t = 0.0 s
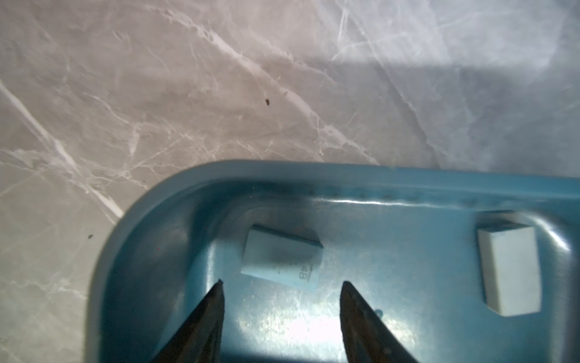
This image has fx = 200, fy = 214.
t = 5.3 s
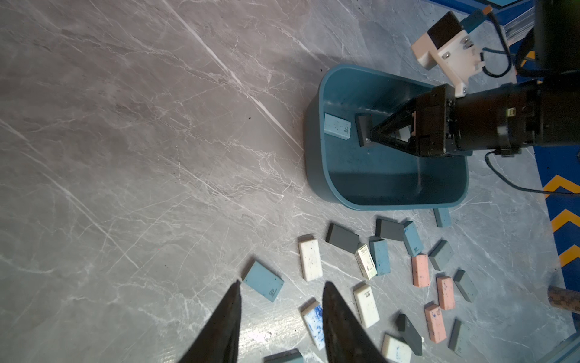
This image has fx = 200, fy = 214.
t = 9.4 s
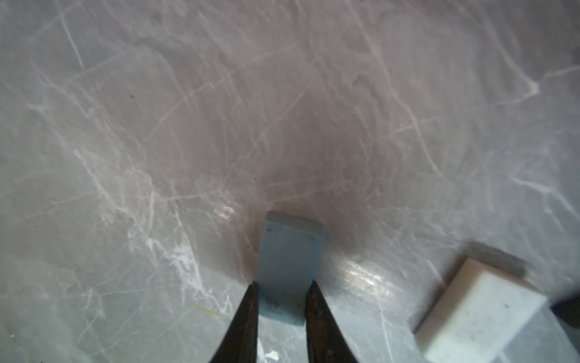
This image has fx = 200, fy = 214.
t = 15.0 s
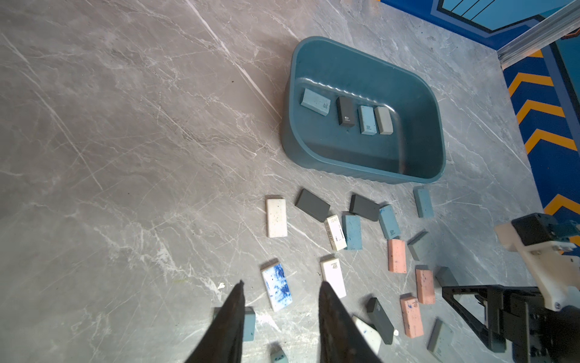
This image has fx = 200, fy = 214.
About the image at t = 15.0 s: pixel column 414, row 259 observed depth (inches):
12.5
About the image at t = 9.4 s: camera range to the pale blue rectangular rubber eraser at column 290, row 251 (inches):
3.2
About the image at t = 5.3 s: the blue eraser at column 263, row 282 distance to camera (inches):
9.1
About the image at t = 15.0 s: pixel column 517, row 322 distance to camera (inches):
8.4
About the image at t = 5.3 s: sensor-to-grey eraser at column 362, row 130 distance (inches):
12.1
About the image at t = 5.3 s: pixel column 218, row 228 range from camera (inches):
9.2
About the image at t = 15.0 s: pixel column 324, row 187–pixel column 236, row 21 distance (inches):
10.6
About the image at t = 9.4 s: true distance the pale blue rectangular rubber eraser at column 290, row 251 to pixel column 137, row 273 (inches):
3.5
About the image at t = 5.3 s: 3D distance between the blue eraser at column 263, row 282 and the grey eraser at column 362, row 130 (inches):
9.5
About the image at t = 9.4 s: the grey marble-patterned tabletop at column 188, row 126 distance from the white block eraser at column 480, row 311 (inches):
5.2
